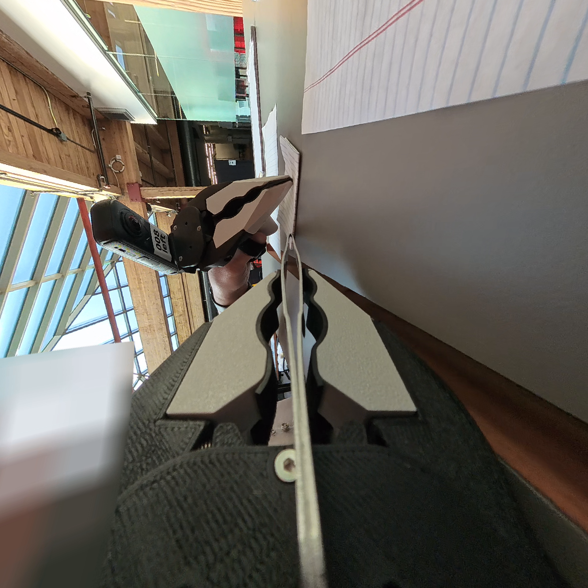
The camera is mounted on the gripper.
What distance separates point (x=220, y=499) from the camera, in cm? 4.6 centimeters.
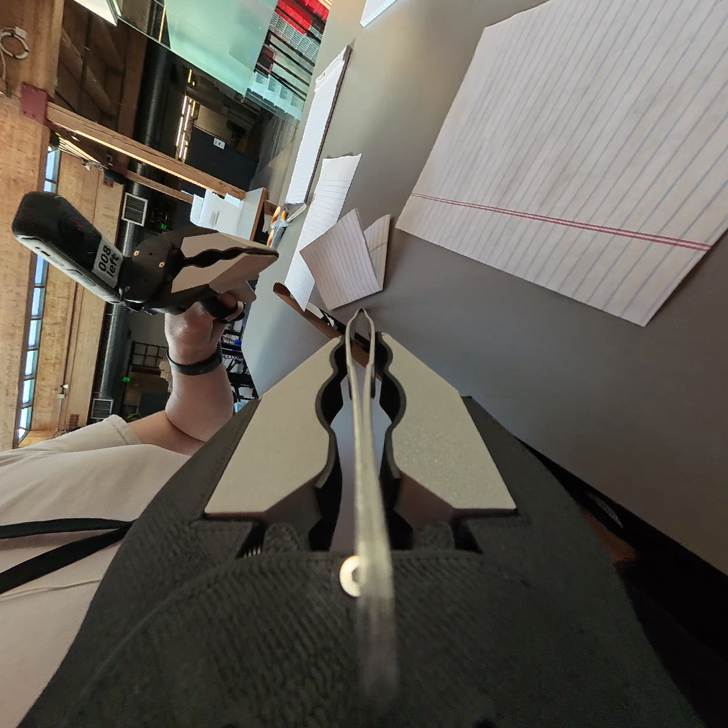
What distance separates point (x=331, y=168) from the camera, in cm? 39.2 centimeters.
